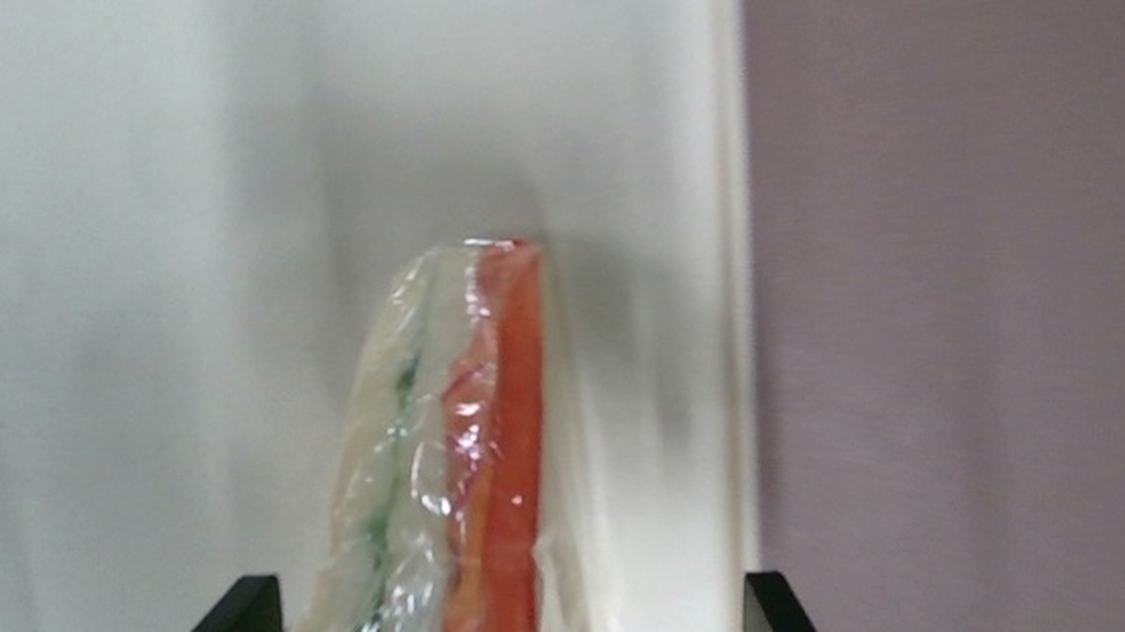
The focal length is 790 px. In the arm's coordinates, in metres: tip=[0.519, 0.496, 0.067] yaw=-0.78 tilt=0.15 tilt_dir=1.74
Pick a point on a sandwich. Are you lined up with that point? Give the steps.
Sandwich: pixel (469, 512)
Where the gripper would land: (520, 580)
Offset right in the picture ≈ -0.007 m
Offset up in the picture ≈ 0.017 m
Picture right, in the arm's axes = (cos(yaw), sin(yaw)) = (cos(-0.78), sin(-0.78)) = (0.711, -0.703)
Picture up, in the arm's axes = (-sin(yaw), cos(yaw)) = (0.703, 0.711)
Move = offset right × picture right + offset up × picture up = -0.007 × (0.711, -0.703) + 0.017 × (0.703, 0.711) = (0.007, 0.017) m
Goal = tip + move = (0.519, 0.496) + (0.007, 0.017) = (0.526, 0.513) m
Length of the move = √(0.007² + 0.017²) = 0.018 m
Lined up (within 0.02 m)? 0.018 < 0.02, so yes
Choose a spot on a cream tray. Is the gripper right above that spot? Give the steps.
Cream tray: pixel (111, 127)
Where the gripper would land: (520, 580)
Offset right in the picture ≈ -0.139 m
Offset up in the picture ≈ 0.109 m
Picture right, in the arm's axes = (cos(yaw), sin(yaw)) = (cos(-0.78), sin(-0.78)) = (0.711, -0.703)
Picture up, in the arm's axes = (-sin(yaw), cos(yaw)) = (0.703, 0.711)
Move = offset right × picture right + offset up × picture up = -0.139 × (0.711, -0.703) + 0.109 × (0.703, 0.711) = (-0.022, 0.175) m
Goal = tip + move = (0.519, 0.496) + (-0.022, 0.175) = (0.497, 0.671) m
Length of the move = √((-0.022)² + 0.175²) = 0.176 m
Lined up (within 0.02 m)? 0.176 ≥ 0.02, so no
